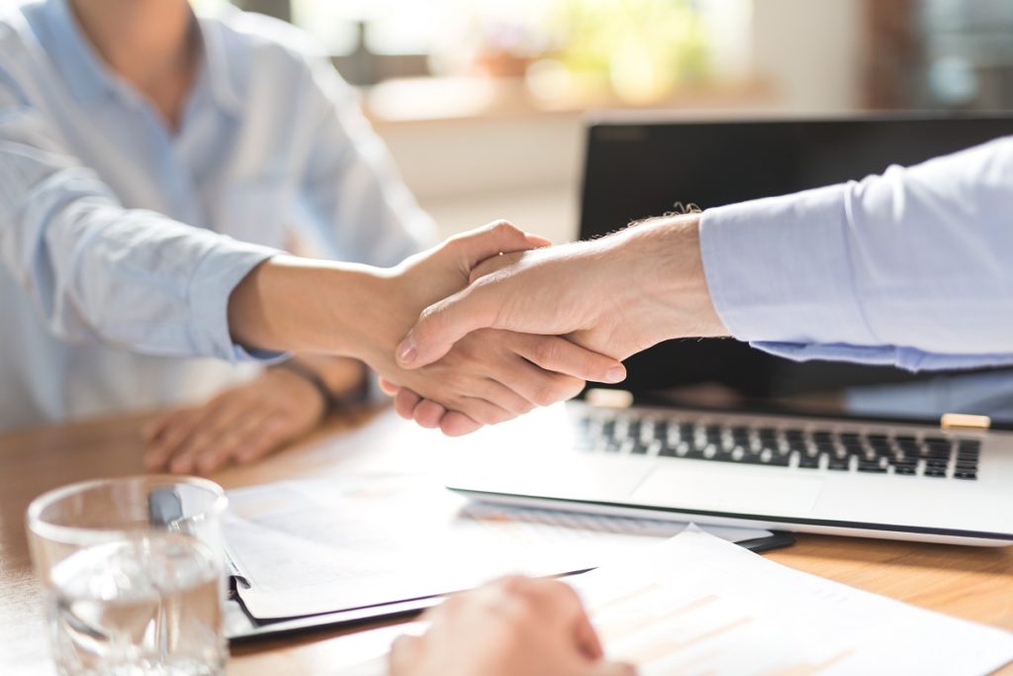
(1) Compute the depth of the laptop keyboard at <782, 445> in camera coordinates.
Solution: 96.2 cm
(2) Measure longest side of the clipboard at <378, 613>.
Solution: 27.7 cm
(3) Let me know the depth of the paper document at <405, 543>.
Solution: 87.4 cm
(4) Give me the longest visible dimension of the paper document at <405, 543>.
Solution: 28.8 cm
